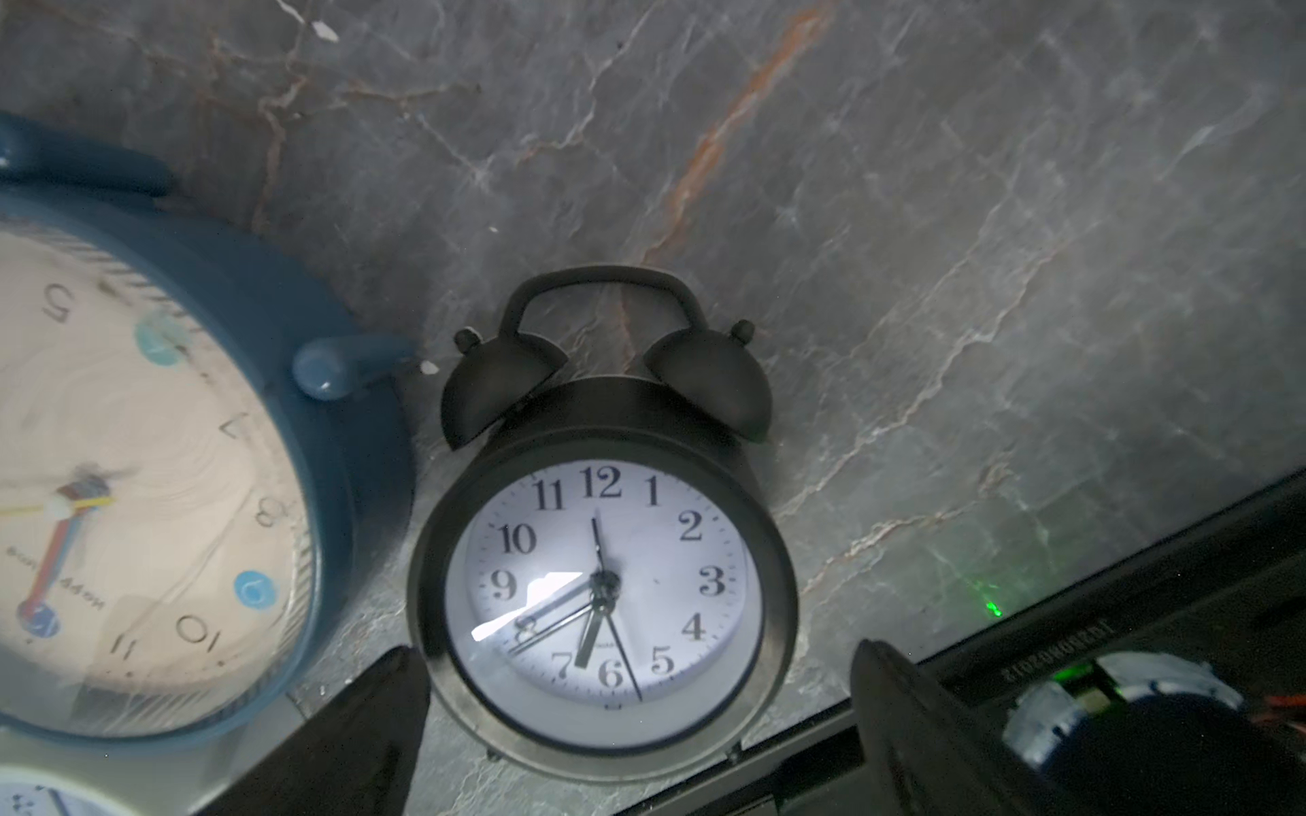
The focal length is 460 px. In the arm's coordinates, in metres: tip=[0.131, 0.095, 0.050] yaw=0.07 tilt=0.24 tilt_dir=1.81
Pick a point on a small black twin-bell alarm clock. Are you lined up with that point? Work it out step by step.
Small black twin-bell alarm clock: at (600, 579)
Where the gripper would land: (644, 626)
Gap right in the picture: about -0.010 m
Gap up in the picture: about 0.012 m
Picture right, in the arm's axes = (cos(yaw), sin(yaw)) = (cos(0.07), sin(0.07)) = (0.998, 0.070)
Picture up, in the arm's axes = (-sin(yaw), cos(yaw)) = (-0.070, 0.998)
Move = gap right * picture right + gap up * picture up = -0.010 * (0.998, 0.070) + 0.012 * (-0.070, 0.998) = (-0.011, 0.011) m
Goal = tip + move = (0.131, 0.095) + (-0.011, 0.011) = (0.120, 0.106) m
Length of the move = sqrt((-0.011)^2 + 0.011^2) = 0.016 m
Lined up (within 0.02 m)? 0.016 < 0.02, so yes
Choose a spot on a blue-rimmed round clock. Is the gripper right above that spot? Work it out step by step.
Blue-rimmed round clock: at (141, 480)
Where the gripper would land: (644, 626)
Gap right in the picture: about -0.117 m
Gap up in the picture: about 0.031 m
Picture right, in the arm's axes = (cos(yaw), sin(yaw)) = (cos(0.07), sin(0.07)) = (0.998, 0.070)
Picture up, in the arm's axes = (-sin(yaw), cos(yaw)) = (-0.070, 0.998)
Move = gap right * picture right + gap up * picture up = -0.117 * (0.998, 0.070) + 0.031 * (-0.070, 0.998) = (-0.119, 0.023) m
Goal = tip + move = (0.131, 0.095) + (-0.119, 0.023) = (0.012, 0.118) m
Length of the move = sqrt((-0.119)^2 + 0.023^2) = 0.121 m
Lined up (within 0.02 m)? 0.121 >= 0.02, so no
